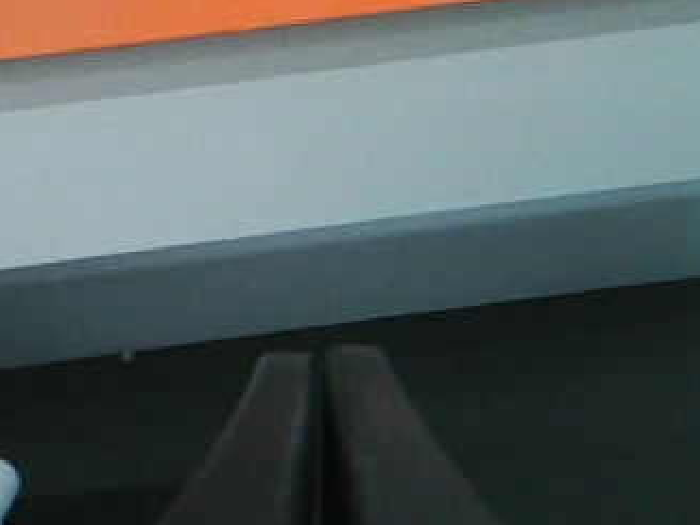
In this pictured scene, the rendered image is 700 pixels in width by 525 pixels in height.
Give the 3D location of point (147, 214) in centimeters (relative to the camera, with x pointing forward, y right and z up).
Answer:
(27.4, -5.3, 1.3)

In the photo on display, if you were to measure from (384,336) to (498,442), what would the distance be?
0.698 feet

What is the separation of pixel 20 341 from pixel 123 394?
0.433 ft

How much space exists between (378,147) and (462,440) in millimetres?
518

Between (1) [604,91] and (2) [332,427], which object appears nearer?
(2) [332,427]

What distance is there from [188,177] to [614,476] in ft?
1.65

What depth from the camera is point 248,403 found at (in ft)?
0.33

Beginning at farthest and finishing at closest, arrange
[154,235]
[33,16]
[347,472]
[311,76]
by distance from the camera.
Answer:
[154,235]
[311,76]
[33,16]
[347,472]

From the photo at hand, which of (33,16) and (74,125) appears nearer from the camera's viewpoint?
(33,16)

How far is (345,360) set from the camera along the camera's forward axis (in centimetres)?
11.3

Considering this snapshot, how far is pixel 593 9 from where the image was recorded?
0.838ft

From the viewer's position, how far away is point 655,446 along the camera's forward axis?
2.384 ft

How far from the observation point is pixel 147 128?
0.26 metres

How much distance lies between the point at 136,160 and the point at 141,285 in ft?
2.28

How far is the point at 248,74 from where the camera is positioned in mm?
255

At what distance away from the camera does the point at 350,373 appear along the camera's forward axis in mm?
110

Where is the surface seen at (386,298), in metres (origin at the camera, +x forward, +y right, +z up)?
(0.974, 0.033, -0.032)

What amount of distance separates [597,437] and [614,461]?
29 millimetres

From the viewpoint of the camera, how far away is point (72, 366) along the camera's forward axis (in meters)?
0.96

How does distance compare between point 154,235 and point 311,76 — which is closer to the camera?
point 311,76

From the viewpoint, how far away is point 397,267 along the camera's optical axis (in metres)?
0.96

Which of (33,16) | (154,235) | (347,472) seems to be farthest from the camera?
(154,235)

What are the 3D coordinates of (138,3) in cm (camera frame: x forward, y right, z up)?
(23.5, -4.8, 5.9)
